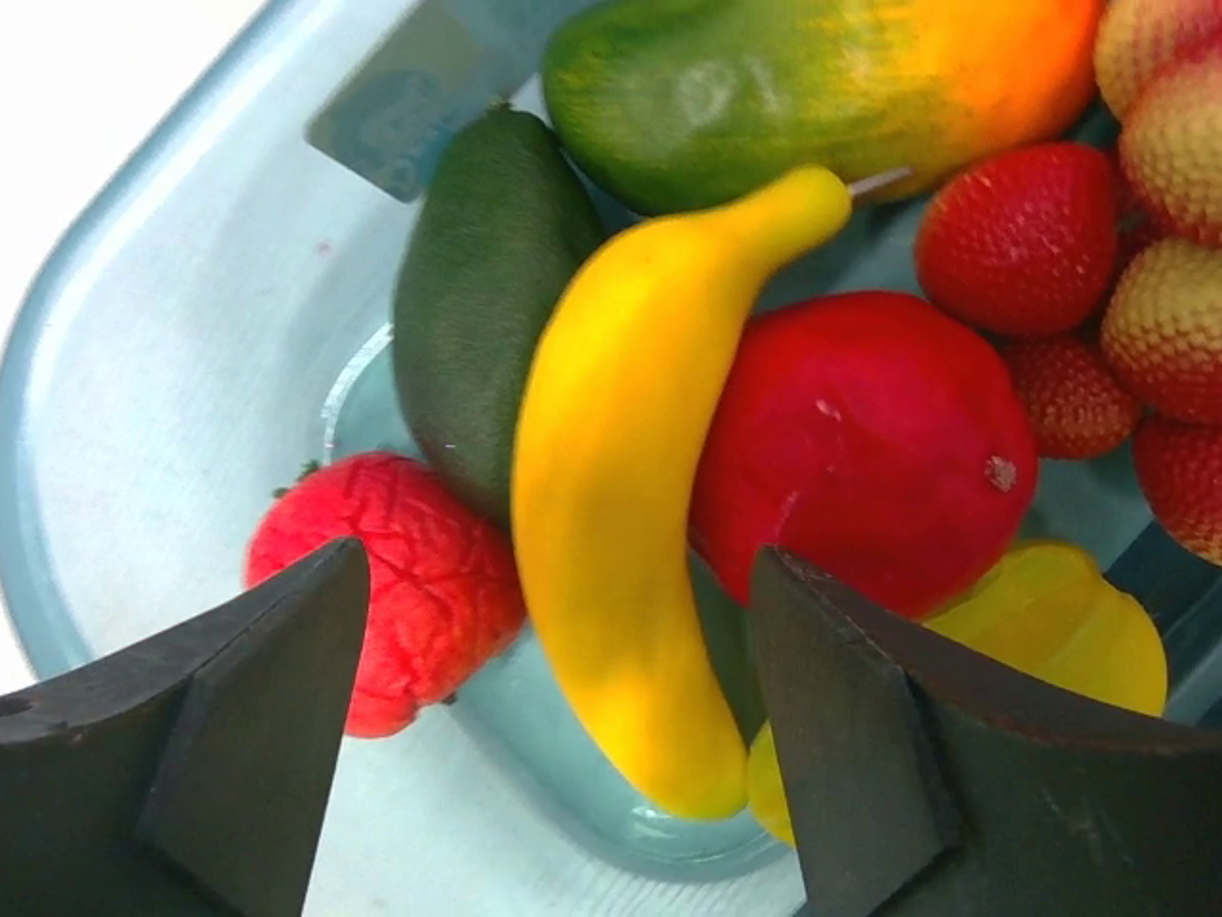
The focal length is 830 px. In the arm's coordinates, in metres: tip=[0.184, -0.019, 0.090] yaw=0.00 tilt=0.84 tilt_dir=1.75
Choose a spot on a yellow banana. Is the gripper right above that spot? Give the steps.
Yellow banana: at (636, 342)
Going straight down, the gripper lands at: (563, 552)
Offset right in the image ≈ 0.014 m
Offset up in the image ≈ 0.039 m
Image right, in the arm's axes = (cos(yaw), sin(yaw)) = (cos(0.00), sin(0.00)) = (1.000, 0.000)
Image up, in the arm's axes = (-sin(yaw), cos(yaw)) = (0.000, 1.000)
Move = offset right × image right + offset up × image up = 0.014 × (1.000, 0.000) + 0.039 × (0.000, 1.000) = (0.014, 0.039) m
Target = tip + move = (0.184, -0.019) + (0.014, 0.039) = (0.198, 0.020) m
Length of the move = √(0.014² + 0.039²) = 0.041 m
Lined up (within 0.02 m)? 0.041 ≥ 0.02, so no
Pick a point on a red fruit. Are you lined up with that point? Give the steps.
Red fruit: at (445, 612)
Going straight down, the gripper lands at: (563, 552)
Offset right in the image ≈ -0.030 m
Offset up in the image ≈ -0.016 m
Image right, in the arm's axes = (cos(yaw), sin(yaw)) = (cos(0.00), sin(0.00)) = (1.000, 0.000)
Image up, in the arm's axes = (-sin(yaw), cos(yaw)) = (0.000, 1.000)
Move = offset right × image right + offset up × image up = -0.030 × (1.000, 0.000) + (-0.016) × (0.000, 1.000) = (-0.030, -0.016) m
Target = tip + move = (0.184, -0.019) + (-0.030, -0.016) = (0.154, -0.035) m
Length of the move = √((-0.030)² + (-0.016)²) = 0.034 m
Lined up (within 0.02 m)? 0.034 ≥ 0.02, so no
